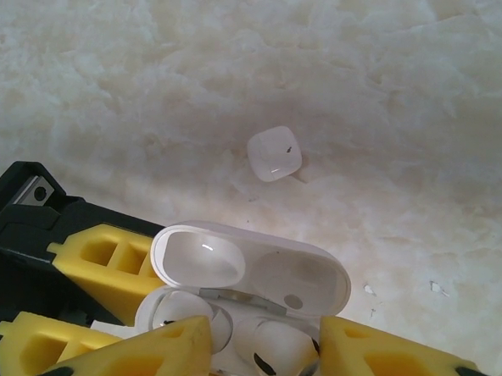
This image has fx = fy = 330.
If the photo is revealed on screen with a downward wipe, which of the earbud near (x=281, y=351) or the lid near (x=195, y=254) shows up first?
the lid

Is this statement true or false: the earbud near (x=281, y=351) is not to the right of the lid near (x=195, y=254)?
false

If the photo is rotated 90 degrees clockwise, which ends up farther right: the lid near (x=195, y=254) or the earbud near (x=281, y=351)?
the lid

